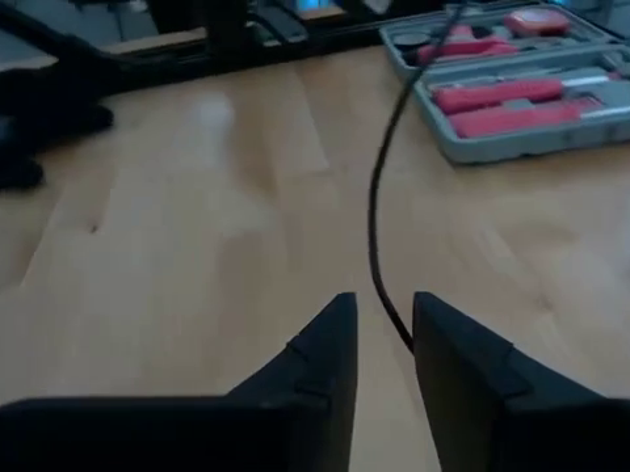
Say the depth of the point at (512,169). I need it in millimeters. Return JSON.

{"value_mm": 302}

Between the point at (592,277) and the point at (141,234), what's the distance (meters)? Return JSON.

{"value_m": 0.289}

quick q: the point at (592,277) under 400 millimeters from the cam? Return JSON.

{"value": true}

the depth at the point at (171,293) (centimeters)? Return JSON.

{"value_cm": 26.4}

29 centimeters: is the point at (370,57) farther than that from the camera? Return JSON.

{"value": true}

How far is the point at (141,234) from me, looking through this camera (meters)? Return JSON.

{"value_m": 0.309}

